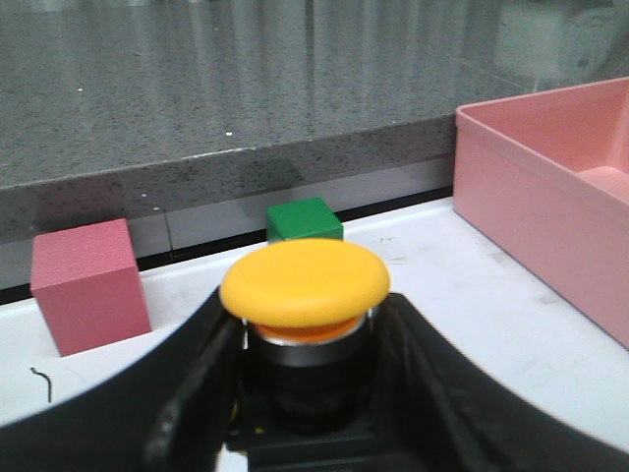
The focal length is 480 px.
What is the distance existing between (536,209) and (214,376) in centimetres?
34.1

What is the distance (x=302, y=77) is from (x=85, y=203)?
273 mm

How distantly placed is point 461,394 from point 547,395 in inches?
10.66

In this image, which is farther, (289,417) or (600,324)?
(600,324)

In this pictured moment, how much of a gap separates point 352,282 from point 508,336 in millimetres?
279

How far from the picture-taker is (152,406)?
0.067 metres

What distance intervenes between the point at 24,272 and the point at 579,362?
1.317 ft

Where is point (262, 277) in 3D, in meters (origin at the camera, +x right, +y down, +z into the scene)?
(-0.012, 0.014, 0.106)

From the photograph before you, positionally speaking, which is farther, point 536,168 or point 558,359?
point 536,168

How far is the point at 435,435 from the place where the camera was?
0.076 m

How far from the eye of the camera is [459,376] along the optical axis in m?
0.080

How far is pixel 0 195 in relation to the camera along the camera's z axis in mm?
325

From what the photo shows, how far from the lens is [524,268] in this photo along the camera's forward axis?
1.324 feet

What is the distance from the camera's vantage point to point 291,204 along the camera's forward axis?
39.5 cm

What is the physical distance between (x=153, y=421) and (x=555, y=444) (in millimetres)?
52

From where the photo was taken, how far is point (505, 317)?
14.08 inches

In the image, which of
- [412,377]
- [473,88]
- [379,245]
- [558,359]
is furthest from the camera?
[473,88]

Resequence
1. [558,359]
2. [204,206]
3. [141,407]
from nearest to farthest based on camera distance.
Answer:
[141,407]
[558,359]
[204,206]

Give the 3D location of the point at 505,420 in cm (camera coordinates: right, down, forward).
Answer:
(2.7, 2.9, 6.8)

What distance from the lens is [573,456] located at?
0.060 metres

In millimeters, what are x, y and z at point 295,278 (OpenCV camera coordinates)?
(-4, 14, 106)

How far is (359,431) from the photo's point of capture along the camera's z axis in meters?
0.104

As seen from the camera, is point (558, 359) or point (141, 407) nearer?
point (141, 407)
